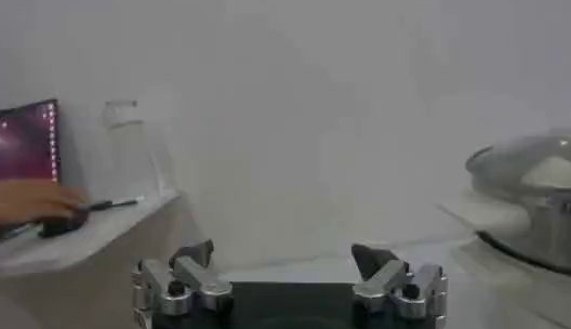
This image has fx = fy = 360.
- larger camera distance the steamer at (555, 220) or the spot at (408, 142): The spot at (408, 142).
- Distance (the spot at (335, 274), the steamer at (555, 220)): 44.1 cm.
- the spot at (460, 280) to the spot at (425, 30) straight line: 44.8 cm.
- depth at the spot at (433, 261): 67.0 cm.
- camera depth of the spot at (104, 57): 76.1 cm.
